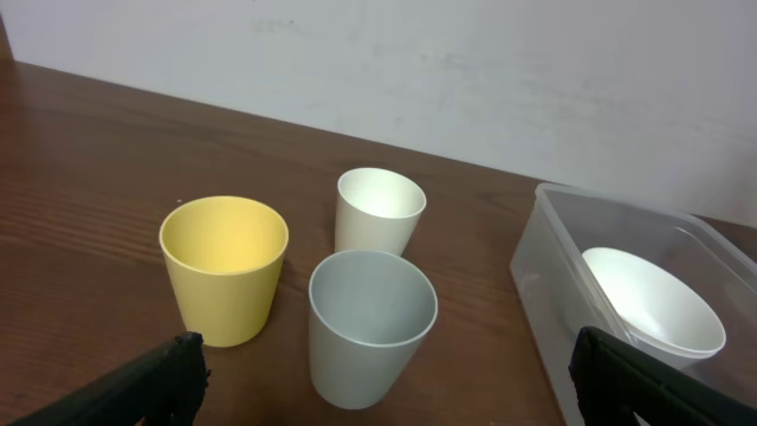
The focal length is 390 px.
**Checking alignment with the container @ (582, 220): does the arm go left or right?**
Right.

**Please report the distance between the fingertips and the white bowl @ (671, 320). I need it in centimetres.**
~36.8 centimetres.

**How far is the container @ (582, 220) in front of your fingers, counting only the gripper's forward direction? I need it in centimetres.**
~26.8 centimetres.

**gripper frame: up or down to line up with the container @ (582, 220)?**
Down.

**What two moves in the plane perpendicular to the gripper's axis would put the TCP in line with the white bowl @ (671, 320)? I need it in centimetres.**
Right by 26.3 centimetres; down by 16.6 centimetres.

